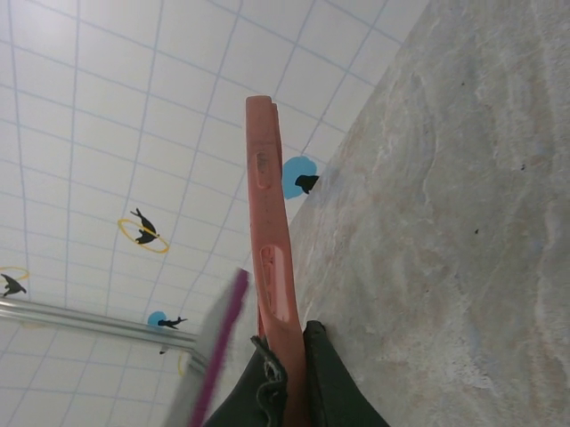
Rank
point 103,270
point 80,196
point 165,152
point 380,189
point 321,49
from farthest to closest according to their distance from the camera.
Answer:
1. point 103,270
2. point 80,196
3. point 165,152
4. point 321,49
5. point 380,189

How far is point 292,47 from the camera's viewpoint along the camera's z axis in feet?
1.448

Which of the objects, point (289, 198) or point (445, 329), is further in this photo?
point (289, 198)

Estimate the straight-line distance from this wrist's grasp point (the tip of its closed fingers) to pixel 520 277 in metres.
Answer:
0.161

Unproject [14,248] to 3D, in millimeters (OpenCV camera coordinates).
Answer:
(-537, 68, 675)

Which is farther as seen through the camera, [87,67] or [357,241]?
[87,67]

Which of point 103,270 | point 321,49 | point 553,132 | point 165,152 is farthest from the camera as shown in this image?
point 103,270

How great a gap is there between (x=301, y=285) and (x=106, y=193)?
1.221 ft

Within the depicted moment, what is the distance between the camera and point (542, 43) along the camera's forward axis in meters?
0.226

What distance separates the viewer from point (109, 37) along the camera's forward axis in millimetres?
430

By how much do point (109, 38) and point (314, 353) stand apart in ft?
1.618

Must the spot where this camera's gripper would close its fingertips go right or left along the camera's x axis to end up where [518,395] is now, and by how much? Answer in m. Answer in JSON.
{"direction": "right", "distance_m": 0.115}

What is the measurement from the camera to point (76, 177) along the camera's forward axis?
570 millimetres

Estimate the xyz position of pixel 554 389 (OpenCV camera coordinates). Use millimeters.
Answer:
(125, 82, 162)

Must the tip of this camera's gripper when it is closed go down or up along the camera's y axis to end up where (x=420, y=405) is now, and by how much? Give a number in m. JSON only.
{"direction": "down", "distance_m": 0.093}

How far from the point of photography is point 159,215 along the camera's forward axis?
0.629 meters

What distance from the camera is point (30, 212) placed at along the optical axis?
617 mm

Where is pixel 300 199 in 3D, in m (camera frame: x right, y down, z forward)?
(0.021, -0.025, 0.605)

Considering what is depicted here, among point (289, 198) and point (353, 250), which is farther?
point (289, 198)

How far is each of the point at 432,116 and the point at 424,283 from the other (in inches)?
6.07

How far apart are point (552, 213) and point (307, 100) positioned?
36.0 centimetres

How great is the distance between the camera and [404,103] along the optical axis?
0.370 m

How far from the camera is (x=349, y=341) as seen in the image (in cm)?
33.4

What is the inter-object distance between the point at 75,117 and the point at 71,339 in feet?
1.837

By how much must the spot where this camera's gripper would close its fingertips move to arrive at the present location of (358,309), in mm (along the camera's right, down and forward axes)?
(65, 57, 241)

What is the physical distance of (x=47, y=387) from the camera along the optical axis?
72.0 centimetres

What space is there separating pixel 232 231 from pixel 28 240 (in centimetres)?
39.4
